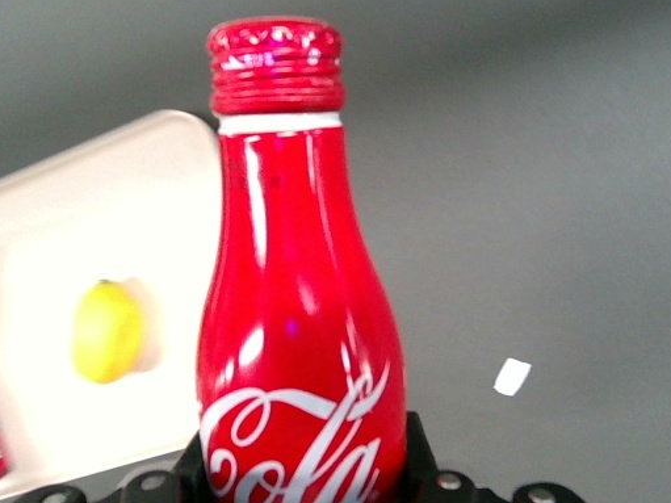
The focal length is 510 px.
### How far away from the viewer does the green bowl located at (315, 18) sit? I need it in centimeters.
Not in this picture

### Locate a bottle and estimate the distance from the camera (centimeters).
(297, 342), 10.0 cm

